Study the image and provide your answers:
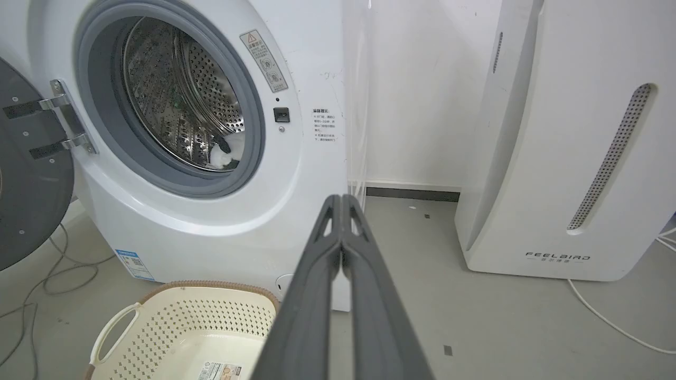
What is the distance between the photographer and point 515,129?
49.4 cm

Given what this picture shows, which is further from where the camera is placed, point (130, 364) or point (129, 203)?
point (129, 203)

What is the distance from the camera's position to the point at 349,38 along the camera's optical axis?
32.4cm

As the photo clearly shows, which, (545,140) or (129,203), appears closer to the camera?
(545,140)

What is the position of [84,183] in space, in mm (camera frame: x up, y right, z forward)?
(9, -529, 527)

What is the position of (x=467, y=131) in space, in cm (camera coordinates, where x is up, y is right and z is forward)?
(17.8, 41.6, 81.8)

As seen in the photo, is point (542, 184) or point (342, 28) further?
point (542, 184)

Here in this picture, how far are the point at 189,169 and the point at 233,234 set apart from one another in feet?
0.61

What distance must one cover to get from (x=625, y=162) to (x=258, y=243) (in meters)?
0.69

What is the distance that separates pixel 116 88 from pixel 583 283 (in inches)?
45.33

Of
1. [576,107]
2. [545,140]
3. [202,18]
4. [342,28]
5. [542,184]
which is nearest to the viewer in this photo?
[342,28]

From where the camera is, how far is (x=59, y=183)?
1.518 ft

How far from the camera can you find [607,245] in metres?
0.55

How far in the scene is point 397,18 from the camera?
0.70 m

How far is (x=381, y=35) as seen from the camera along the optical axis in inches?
28.63

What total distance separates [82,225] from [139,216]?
696mm

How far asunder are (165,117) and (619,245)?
105.2 centimetres

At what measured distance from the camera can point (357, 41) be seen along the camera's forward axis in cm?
39.2

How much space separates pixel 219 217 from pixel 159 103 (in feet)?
0.95

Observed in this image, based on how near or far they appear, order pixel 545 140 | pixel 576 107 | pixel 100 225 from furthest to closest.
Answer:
1. pixel 100 225
2. pixel 545 140
3. pixel 576 107

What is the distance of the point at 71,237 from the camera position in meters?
0.91

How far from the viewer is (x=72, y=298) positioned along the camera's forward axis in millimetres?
694

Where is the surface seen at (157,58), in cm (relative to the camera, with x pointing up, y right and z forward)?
(25.6, -35.5, 50.4)
